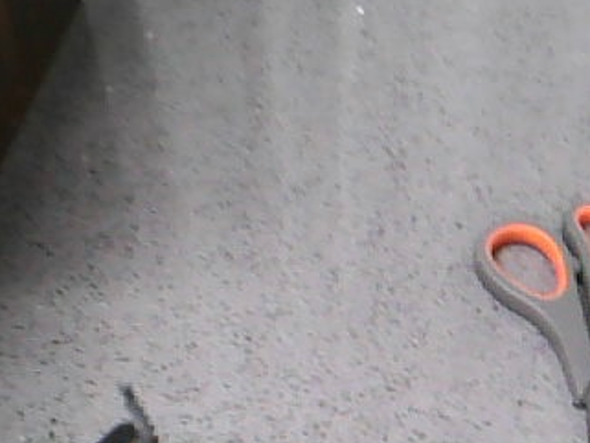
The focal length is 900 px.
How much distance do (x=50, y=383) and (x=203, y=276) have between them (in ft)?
0.24

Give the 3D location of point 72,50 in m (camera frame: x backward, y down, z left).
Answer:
(-0.493, -0.090, 0.116)

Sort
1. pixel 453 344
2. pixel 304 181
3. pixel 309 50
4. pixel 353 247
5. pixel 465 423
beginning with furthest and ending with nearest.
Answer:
pixel 309 50, pixel 304 181, pixel 353 247, pixel 453 344, pixel 465 423

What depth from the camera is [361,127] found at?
17.45 inches

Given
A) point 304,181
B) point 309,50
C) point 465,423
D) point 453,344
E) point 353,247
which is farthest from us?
point 309,50

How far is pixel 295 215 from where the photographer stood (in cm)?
40.1

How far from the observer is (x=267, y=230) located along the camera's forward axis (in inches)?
15.54

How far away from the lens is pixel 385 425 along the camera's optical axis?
0.32m

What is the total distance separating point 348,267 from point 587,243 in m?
0.10

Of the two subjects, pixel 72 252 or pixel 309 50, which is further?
pixel 309 50

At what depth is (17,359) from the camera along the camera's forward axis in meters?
0.35

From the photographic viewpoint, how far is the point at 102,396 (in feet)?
1.11

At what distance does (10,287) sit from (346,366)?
14.0cm

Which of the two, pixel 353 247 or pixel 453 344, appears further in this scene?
pixel 353 247

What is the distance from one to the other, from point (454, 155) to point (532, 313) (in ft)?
0.34

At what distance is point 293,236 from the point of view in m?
0.39

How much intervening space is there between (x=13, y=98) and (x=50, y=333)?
0.437 ft

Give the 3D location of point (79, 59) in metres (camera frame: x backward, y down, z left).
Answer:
(-0.487, -0.084, 0.111)

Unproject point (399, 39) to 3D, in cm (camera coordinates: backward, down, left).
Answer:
(-49.7, -10.1, -5.8)

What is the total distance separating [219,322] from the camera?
1.178 feet

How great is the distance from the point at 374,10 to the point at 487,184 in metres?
0.16

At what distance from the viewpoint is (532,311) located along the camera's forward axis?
349 millimetres

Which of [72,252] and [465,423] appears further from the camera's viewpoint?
[72,252]
